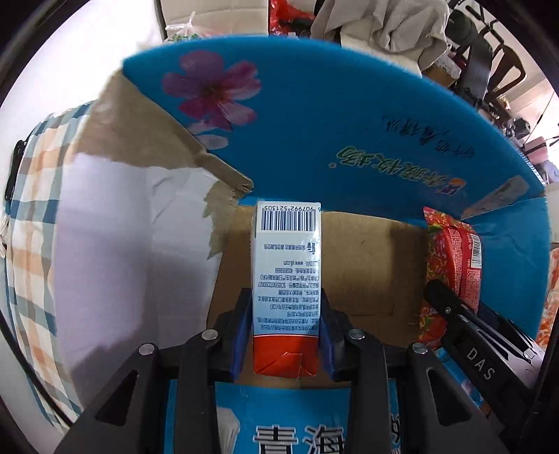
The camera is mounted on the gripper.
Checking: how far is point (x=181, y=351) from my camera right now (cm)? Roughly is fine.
7 centimetres.
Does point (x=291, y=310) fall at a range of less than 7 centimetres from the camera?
No.
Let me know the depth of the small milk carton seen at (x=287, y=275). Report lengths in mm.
93 millimetres.
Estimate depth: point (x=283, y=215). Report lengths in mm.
96 millimetres.
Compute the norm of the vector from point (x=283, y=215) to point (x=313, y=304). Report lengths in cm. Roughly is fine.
4 centimetres.
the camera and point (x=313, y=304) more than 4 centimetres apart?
Yes.
